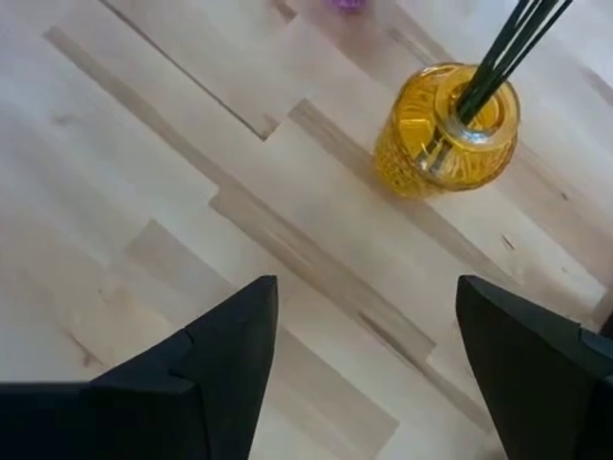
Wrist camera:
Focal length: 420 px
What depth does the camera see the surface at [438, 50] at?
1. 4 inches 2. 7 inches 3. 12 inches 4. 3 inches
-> 3
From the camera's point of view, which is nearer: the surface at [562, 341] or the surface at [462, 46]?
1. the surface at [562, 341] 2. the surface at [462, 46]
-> 1
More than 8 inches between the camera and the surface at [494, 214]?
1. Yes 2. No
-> 1
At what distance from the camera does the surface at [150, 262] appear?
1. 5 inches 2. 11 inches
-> 2
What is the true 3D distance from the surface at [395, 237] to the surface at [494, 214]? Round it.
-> 3 inches
